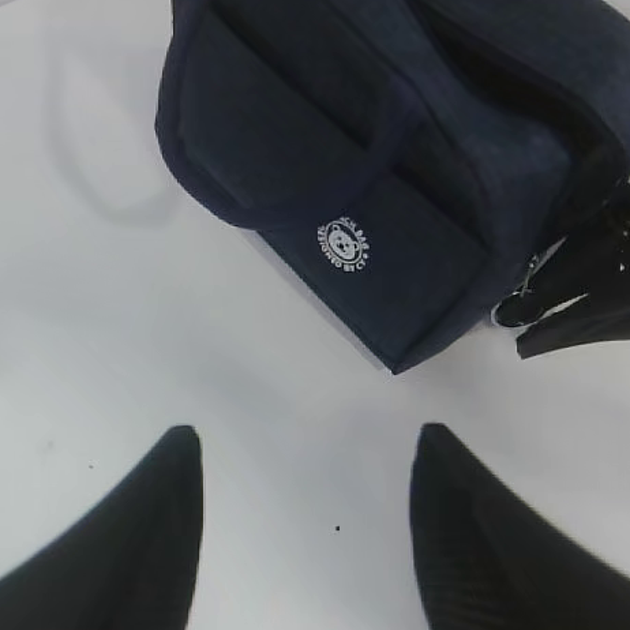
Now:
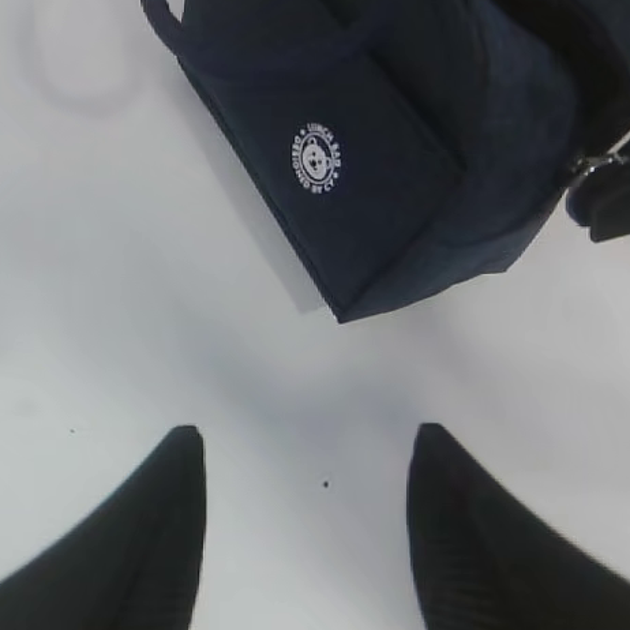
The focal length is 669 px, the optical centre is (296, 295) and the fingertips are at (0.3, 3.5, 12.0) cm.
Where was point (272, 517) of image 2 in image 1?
[280, 553]
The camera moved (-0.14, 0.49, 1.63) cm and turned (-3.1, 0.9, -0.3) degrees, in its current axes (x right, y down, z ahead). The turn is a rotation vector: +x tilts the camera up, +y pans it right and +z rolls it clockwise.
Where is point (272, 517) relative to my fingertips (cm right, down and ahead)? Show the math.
In image 1: (280, 553)
Lens distortion: small
Corrected for the turn = (280, 553) rotated by (3.1, -0.9, 0.3) degrees = (269, 512)
Parallax in y = 512 − 517 = -5 px, too small to triangulate
Depth by eye ≈ 34.0 cm
Right of the camera = (x − centre x) × depth / focal length = (272 − 296) × 34.0 / 669 = -1.2 cm
Down from the camera = (y − centre y) × depth / focal length = (517 − 295) × 34.0 / 669 = 11.3 cm
From the fingertips = (right, down, depth) − fingertips = (-1.2, 11.3, 34.0) − (0.3, 3.5, 12.0) = (-1.5, 7.8, 22.0) cm
Between the fingers? no
